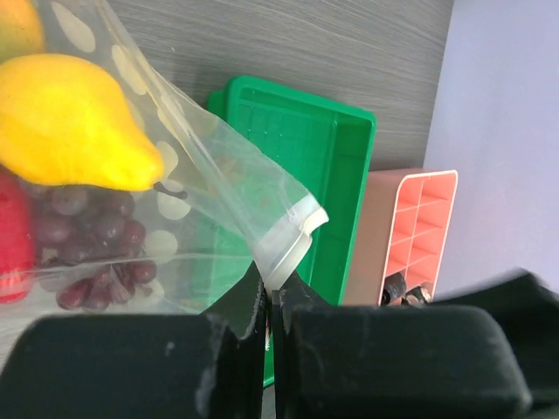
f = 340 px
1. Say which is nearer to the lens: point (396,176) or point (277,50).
point (277,50)
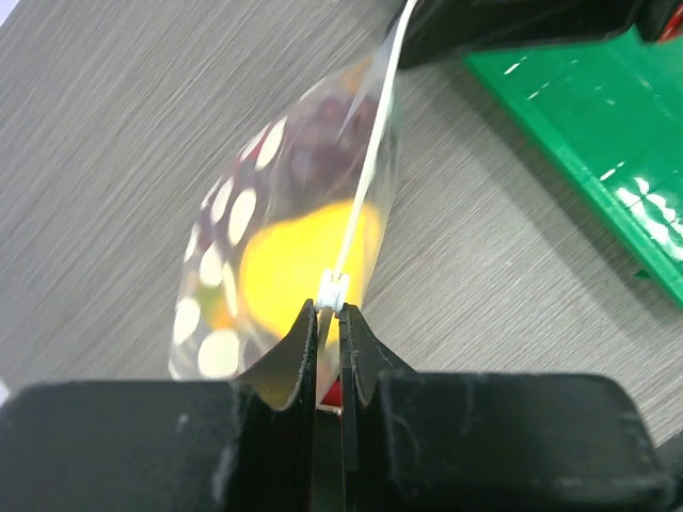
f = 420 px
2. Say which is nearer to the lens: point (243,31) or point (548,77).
point (548,77)
